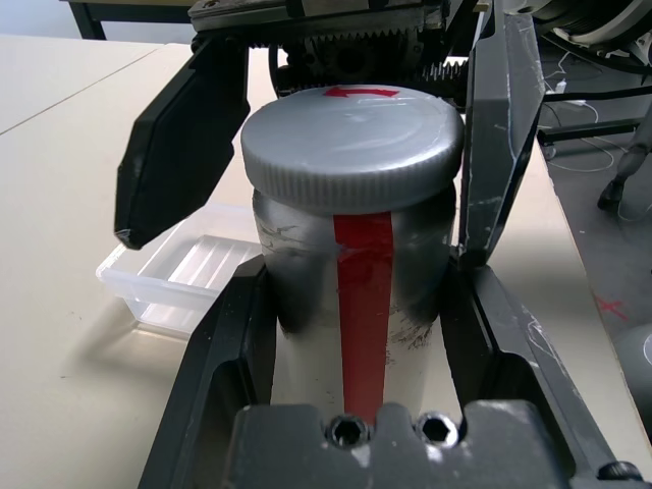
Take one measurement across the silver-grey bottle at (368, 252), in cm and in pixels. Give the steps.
Actual size ~ 4.7 cm
Endpoints: (260, 241), (447, 260)
Size in the image = sqrt((447 - 260)**2 + (260 - 241)**2) = 188 px
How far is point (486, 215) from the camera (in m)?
0.09
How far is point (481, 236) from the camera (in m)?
0.09
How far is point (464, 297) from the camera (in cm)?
9.5
